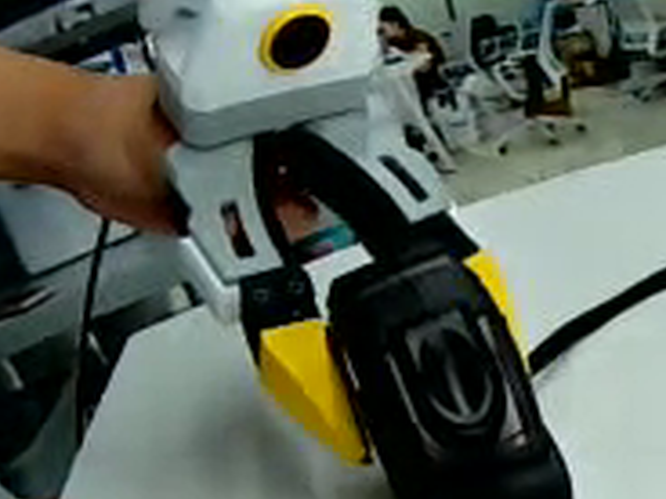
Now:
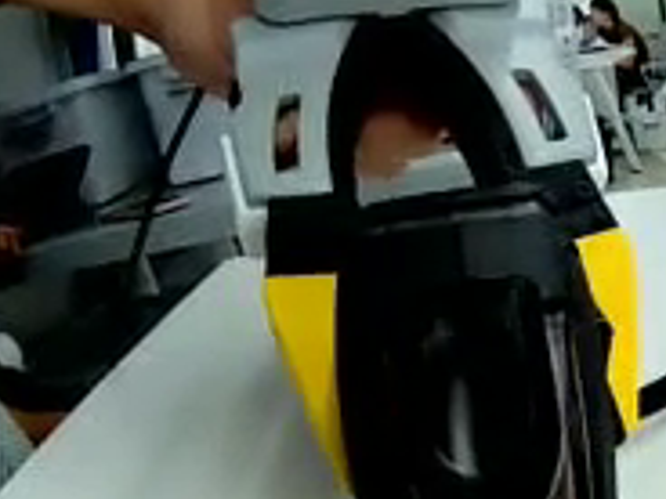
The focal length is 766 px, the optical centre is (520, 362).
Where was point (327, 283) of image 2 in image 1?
[316, 326]
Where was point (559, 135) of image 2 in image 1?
[422, 196]
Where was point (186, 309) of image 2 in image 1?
[119, 383]
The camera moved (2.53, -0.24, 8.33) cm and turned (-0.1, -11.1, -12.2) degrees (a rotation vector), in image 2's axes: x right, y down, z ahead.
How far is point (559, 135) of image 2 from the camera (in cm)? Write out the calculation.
In image 1: (422, 196)
Lens distortion: too large to triangulate
Depth by eye ≈ 20.1 cm
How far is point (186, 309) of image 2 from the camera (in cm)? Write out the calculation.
In image 1: (119, 383)
Lens distortion: too large to triangulate
Depth by eye ≈ 41.6 cm
